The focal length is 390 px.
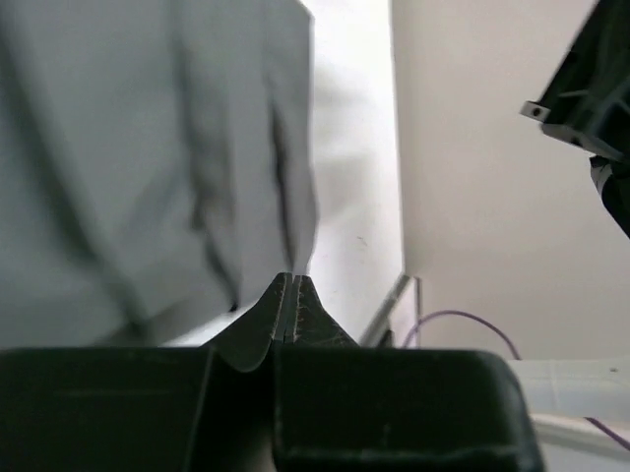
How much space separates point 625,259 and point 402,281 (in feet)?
1.248

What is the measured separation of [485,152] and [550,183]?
0.121 m

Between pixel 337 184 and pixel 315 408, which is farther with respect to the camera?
pixel 337 184

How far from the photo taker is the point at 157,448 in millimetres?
30

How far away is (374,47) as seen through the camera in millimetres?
569

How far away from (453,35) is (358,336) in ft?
1.785

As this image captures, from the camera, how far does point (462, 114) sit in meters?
0.704

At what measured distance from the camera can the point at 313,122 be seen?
39.6 centimetres

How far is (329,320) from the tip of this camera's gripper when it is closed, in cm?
5.3

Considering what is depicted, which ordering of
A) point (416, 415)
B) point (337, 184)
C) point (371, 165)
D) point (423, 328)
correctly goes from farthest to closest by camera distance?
point (423, 328)
point (371, 165)
point (337, 184)
point (416, 415)

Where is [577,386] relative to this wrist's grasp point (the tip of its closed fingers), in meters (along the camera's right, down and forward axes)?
(0.311, 0.150, 0.283)

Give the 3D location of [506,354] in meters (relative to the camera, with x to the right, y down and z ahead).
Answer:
(0.414, 0.239, 0.798)

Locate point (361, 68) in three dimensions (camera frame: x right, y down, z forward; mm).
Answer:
(73, -231, 519)

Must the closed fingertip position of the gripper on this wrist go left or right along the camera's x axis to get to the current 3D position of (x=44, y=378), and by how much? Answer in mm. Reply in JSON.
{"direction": "left", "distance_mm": 17}

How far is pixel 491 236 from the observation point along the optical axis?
743mm

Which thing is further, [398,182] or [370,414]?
[398,182]

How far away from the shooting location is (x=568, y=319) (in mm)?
723

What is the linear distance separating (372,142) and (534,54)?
325 mm

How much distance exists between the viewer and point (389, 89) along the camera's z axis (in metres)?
0.640

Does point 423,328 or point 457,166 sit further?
point 423,328

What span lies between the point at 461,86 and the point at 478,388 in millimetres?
766

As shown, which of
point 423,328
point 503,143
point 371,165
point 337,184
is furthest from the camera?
point 423,328

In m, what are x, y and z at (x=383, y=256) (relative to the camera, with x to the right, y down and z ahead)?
(0.126, 0.027, 0.641)

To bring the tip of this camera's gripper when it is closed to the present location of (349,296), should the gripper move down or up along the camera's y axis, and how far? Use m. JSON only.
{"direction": "down", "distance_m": 0.057}

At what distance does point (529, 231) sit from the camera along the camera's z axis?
71.0 cm

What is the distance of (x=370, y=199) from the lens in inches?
22.48

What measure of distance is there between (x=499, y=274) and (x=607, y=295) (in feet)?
0.581
